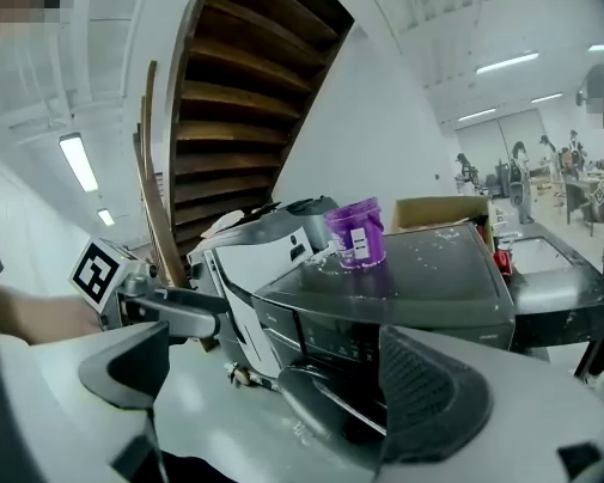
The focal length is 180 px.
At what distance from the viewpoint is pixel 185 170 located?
1.119 meters

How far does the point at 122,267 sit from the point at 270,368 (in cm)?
94.2

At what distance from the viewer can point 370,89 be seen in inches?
48.36

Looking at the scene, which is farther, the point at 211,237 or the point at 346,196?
the point at 346,196

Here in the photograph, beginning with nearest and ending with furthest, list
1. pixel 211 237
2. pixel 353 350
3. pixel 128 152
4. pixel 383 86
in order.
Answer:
pixel 353 350, pixel 211 237, pixel 383 86, pixel 128 152

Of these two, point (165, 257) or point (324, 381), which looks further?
point (165, 257)

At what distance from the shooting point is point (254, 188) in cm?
189.0

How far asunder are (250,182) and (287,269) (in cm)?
136.8

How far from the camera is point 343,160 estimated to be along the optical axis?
1.562 metres

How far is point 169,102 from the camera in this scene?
731 millimetres

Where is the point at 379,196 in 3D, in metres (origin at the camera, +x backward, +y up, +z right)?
(-1.518, 0.383, 0.676)

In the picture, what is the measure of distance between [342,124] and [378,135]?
0.327 m

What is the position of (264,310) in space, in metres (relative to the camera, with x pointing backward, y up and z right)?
(-0.475, -0.191, -0.099)

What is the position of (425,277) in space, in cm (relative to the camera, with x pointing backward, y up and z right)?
(-34.4, -7.4, 25.5)

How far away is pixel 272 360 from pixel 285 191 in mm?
1685

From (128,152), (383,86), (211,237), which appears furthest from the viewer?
(128,152)

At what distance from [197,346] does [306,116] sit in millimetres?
2650

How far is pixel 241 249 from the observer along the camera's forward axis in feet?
2.470

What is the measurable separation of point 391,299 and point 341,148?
1.548m

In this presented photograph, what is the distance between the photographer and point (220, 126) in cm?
112.9

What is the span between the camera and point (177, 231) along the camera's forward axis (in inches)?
60.63

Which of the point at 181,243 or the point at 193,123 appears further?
the point at 181,243

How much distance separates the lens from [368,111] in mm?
1310
